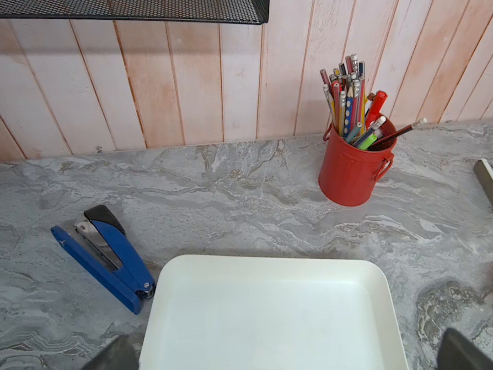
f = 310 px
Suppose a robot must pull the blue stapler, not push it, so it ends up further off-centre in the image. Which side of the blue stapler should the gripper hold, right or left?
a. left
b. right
a
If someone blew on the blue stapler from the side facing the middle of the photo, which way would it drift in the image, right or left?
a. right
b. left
b
